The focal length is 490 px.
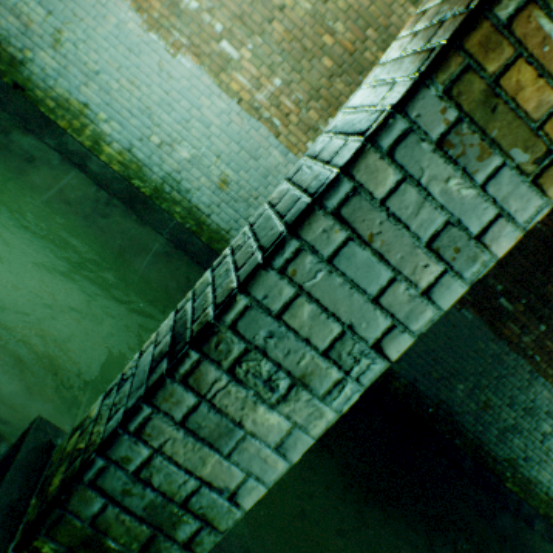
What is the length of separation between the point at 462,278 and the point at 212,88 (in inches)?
200

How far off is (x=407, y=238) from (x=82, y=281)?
398cm

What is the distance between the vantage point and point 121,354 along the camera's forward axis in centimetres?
407

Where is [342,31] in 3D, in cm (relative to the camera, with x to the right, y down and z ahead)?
(74, -280, 540)

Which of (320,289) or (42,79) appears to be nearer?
(320,289)

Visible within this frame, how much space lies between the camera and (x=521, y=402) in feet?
25.2

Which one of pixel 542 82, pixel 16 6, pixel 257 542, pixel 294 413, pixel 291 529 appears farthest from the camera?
pixel 16 6

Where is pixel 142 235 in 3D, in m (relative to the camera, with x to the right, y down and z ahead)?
(-1.59, -0.50, 5.73)

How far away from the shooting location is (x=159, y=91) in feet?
18.3

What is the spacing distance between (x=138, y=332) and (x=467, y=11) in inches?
161

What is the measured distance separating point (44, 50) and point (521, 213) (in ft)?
18.8

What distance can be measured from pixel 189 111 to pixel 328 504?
4386 millimetres

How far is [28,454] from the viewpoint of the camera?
1.61m

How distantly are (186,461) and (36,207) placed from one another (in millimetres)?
4173

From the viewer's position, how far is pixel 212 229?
20.3 feet

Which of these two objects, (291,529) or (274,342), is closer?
(274,342)

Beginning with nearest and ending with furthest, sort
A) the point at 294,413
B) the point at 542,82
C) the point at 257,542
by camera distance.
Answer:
the point at 542,82 → the point at 294,413 → the point at 257,542

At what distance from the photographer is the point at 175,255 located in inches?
233

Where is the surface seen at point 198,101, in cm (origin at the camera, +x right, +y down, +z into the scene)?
(-94, -211, 566)

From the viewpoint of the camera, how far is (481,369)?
7.41 m

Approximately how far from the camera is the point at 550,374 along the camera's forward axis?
7.58 m

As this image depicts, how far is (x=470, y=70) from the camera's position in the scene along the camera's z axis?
3.57 feet

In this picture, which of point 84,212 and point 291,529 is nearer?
point 291,529
